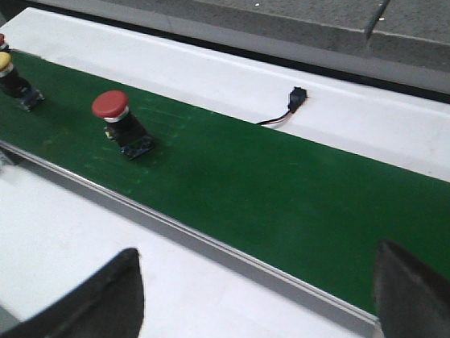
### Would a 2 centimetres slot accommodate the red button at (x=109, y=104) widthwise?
No.

